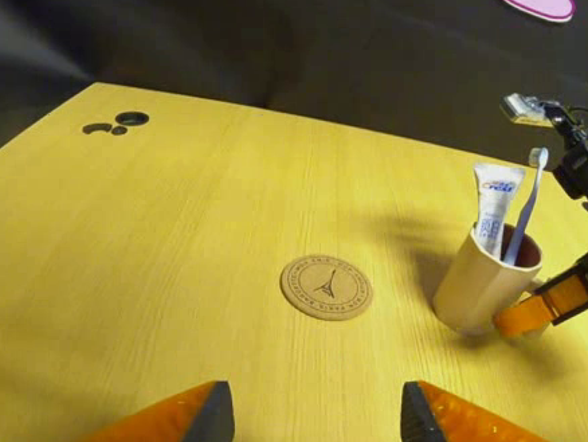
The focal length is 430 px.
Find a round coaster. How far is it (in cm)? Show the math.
Position in the image: (324, 285)
Edge pixels: (286, 267), (365, 307)
Size in the image = √((365 - 286)² + (307 - 267)²) = 89 px
Actual size ≈ 8.8 cm
Depth = focal length · actual size / size in the image = 430 · 8.8 / 89 = 42.5 cm
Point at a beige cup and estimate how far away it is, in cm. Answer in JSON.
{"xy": [479, 288], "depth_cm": 36.9}
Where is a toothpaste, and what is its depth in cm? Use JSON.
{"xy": [497, 178], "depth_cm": 38.3}
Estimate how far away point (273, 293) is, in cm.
38.6
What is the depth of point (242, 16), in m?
0.616
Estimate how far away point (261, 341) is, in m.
0.335
